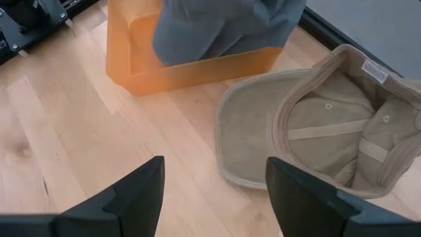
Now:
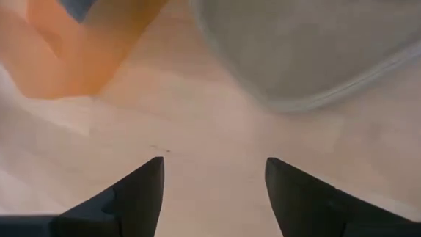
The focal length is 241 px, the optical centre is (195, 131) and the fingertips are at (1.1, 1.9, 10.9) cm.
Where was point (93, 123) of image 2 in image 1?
[120, 109]
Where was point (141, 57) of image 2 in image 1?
[176, 97]
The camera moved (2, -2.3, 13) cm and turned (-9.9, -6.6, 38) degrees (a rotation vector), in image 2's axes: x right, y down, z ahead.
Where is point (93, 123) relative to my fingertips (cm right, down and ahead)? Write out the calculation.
Same point in image 1: (120, 109)
Lens distortion: small
Corrected for the turn = (120, 109) rotated by (9.9, 6.6, -38) degrees = (136, 112)
Shift in x = 136 − 93 = 43 px
Pixels from centre = 136 − 195 = -59 px
Depth = (focal length × move right − pixels from centre × move ahead) / shift = (241 × 2 − (-59) × 13) / 43 = (482 − (-767)) / 43 = 1249 / 43 = 29.0 cm
Right of the camera = (x − centre x) × depth / focal length = (93 − 195) × 29.0 / 241 = -12.3 cm
Down from the camera = (y − centre y) × depth / focal length = (123 − 131) × 29.0 / 241 = -1.0 cm
Offset = (right, down, depth) − fingertips = (-12.3, -1.0, 29.0) − (1.1, 1.9, 10.9) = (-13.4, -2.9, 18.1) cm
Between the fingers? no
